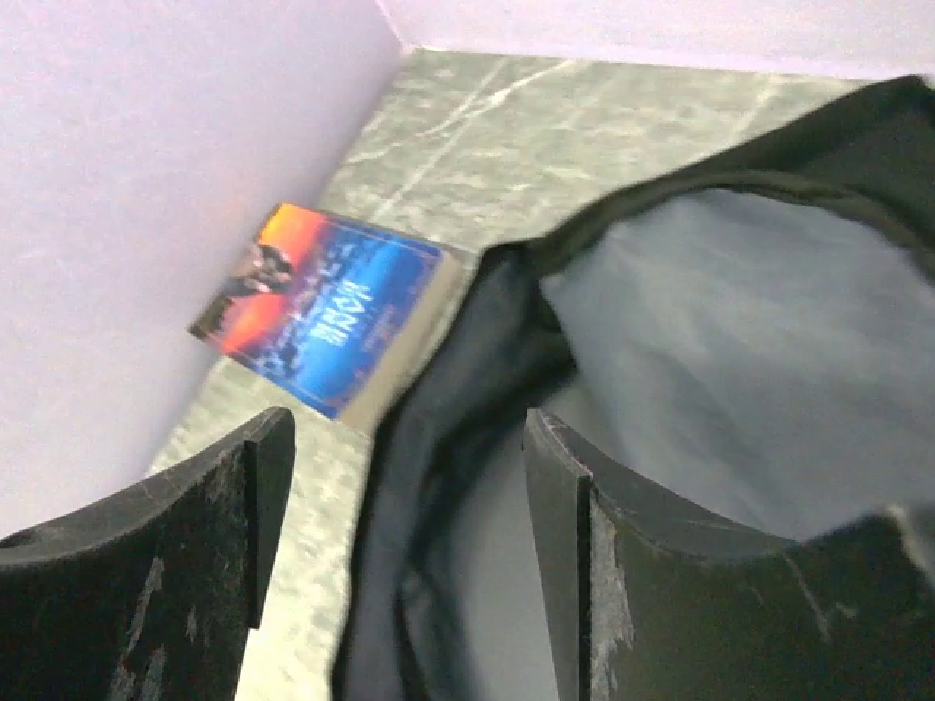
Along the line the hand is pointing, how far ahead of the fingertips does the bag near <769, 320> lie? Answer: 3.5 in.
State the lateral offset of the bag near <769, 320> with respect to the gripper tips. Answer: 5.4 in right.
